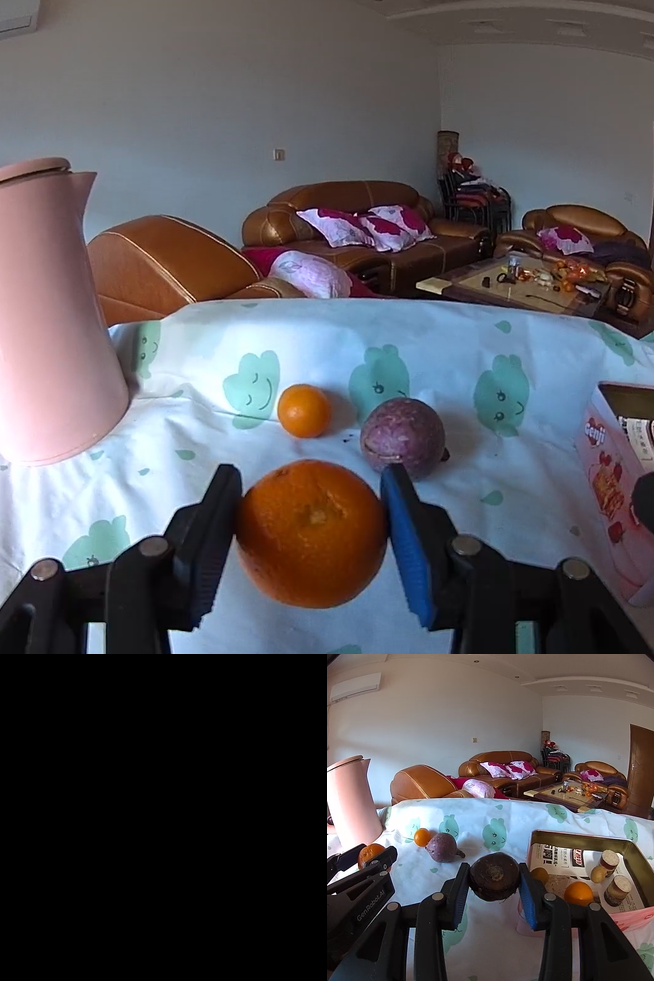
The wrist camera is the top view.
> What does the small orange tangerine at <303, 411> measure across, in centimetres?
roughly 3.7 cm
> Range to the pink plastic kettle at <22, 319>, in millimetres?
roughly 198 mm
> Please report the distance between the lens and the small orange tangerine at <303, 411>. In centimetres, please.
roughly 24.7 cm
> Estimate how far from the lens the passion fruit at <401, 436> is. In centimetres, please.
roughly 20.6 cm
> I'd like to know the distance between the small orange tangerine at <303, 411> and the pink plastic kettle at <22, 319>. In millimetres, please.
roughly 202 mm
